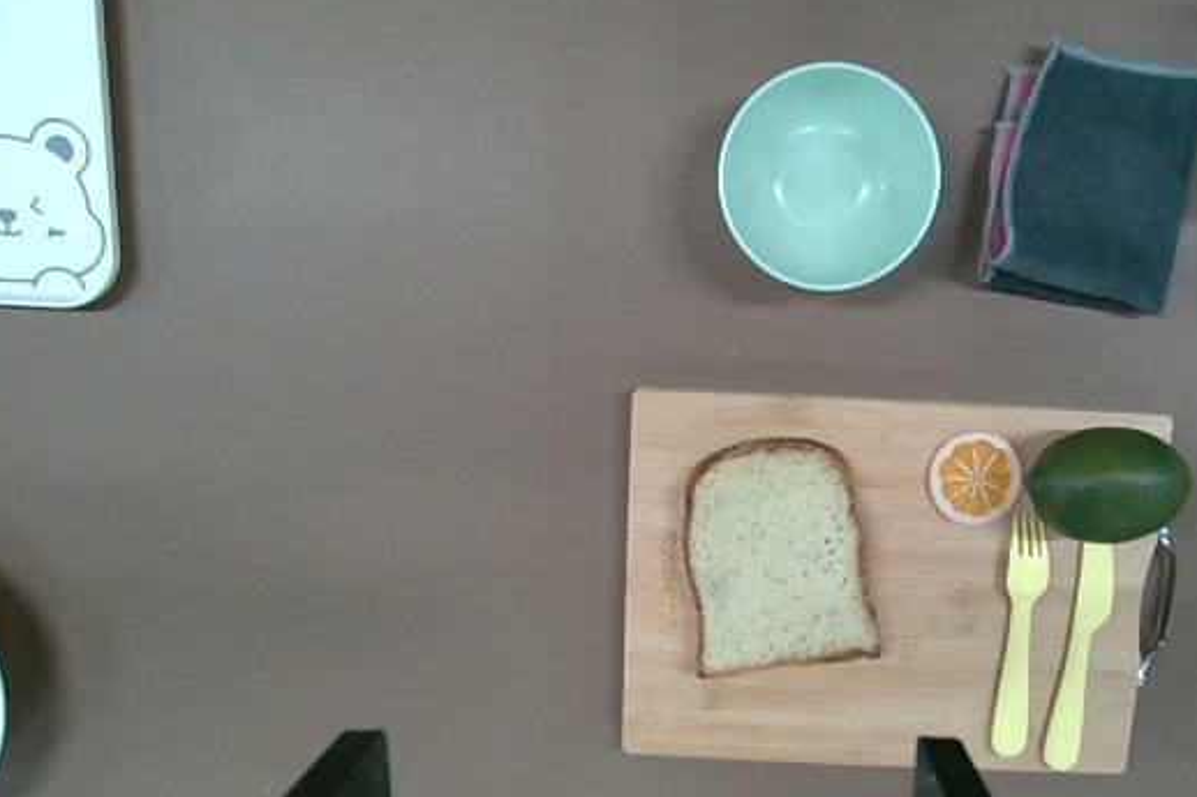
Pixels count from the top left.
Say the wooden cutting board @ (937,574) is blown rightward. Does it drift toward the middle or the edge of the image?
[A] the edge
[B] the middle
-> A
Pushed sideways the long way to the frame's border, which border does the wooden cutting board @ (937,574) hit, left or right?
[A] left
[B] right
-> A
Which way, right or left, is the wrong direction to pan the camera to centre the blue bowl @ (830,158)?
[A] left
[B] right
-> A
